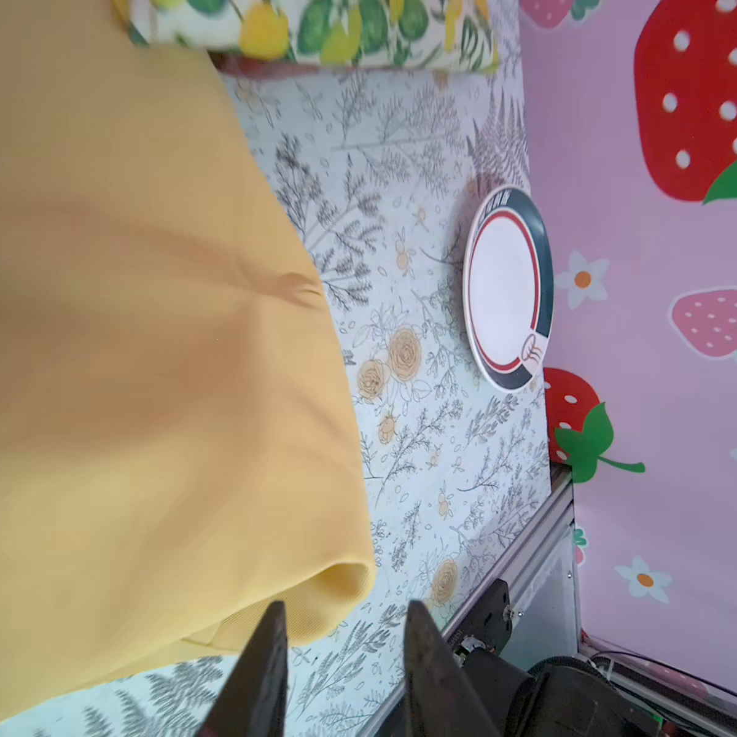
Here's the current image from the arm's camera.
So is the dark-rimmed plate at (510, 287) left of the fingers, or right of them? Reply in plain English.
In the photo, the dark-rimmed plate at (510, 287) is found to the right of the gripper.
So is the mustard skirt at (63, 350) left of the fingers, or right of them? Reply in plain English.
In the photo, the mustard skirt at (63, 350) is found to the left of the gripper.
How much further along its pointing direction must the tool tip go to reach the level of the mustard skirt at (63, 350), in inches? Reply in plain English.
Only counting the approach direction, the mustard skirt at (63, 350) is forward of the fingertip plane by 2.8 inches.
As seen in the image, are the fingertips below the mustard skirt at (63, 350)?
Yes.
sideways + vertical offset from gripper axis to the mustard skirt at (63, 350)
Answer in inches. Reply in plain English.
The alignment correction needed for the mustard skirt at (63, 350) in the gripper's own frame is 3.8 inches left and 1.4 inches up.
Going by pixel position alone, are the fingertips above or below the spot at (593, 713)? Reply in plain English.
In the photo, the fingertips are above the spot at (593, 713).
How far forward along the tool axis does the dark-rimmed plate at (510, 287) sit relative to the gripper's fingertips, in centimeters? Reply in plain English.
Along where the gripper points, the separation between its tips and the dark-rimmed plate at (510, 287) is 34.6 centimeters.
